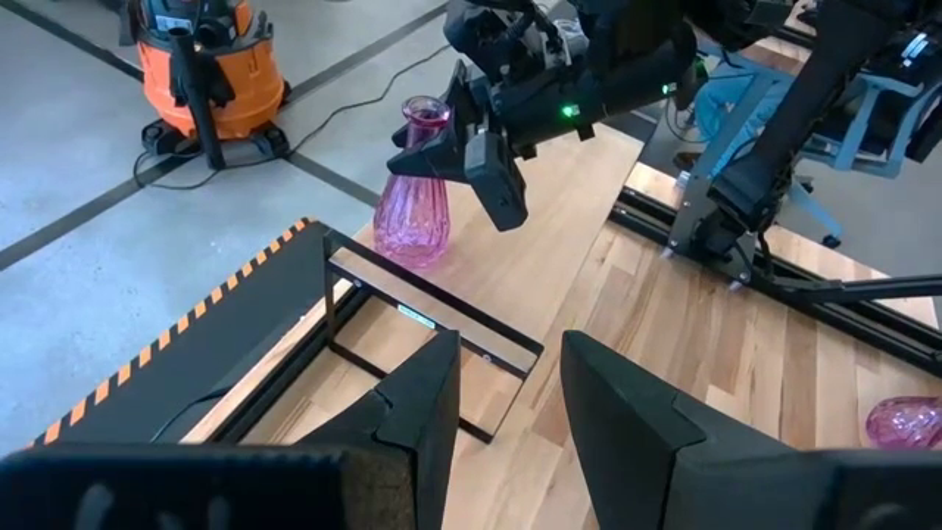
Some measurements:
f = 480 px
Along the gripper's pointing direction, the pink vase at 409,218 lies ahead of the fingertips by 29.6 centimeters.
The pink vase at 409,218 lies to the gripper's left.
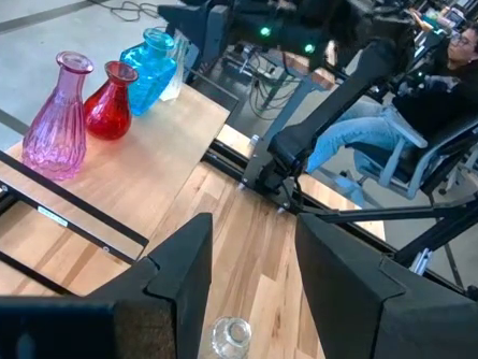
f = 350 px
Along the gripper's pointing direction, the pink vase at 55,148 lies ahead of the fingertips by 27.7 centimeters.
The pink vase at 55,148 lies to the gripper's left.
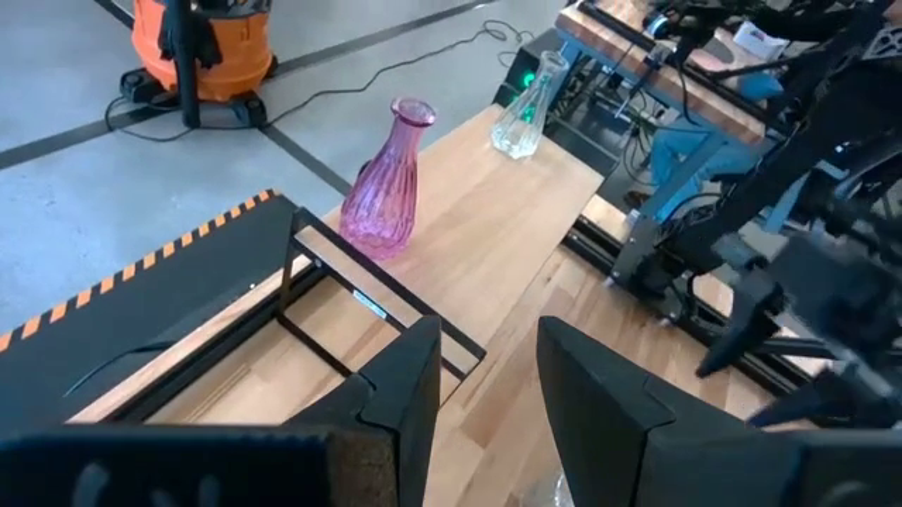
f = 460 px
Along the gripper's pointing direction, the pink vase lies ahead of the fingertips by 29.4 centimeters.
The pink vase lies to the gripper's left.
